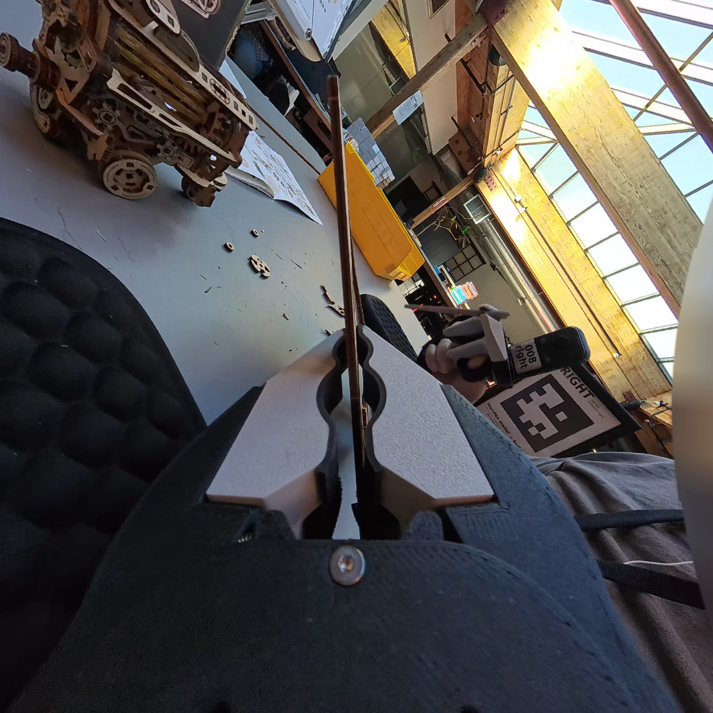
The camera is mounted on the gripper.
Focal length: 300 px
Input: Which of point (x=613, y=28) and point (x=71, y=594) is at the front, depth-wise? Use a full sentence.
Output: In the depth comparison of point (x=613, y=28) and point (x=71, y=594), the closer one is point (x=71, y=594).
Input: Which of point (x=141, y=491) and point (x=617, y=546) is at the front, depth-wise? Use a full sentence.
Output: In the depth comparison of point (x=141, y=491) and point (x=617, y=546), the closer one is point (x=141, y=491).
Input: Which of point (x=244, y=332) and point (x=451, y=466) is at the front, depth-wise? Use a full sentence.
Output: In the depth comparison of point (x=244, y=332) and point (x=451, y=466), the closer one is point (x=451, y=466).
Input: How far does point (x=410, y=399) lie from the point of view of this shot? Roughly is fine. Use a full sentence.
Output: Point (x=410, y=399) appears at a camera distance of 9 cm.
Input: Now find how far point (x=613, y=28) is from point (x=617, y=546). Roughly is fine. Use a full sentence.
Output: The actual distance between point (x=617, y=546) and point (x=613, y=28) is close to 727 cm.
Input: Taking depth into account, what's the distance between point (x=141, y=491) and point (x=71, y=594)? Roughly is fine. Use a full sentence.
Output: Measured point to point, point (x=141, y=491) and point (x=71, y=594) are 3 cm apart.
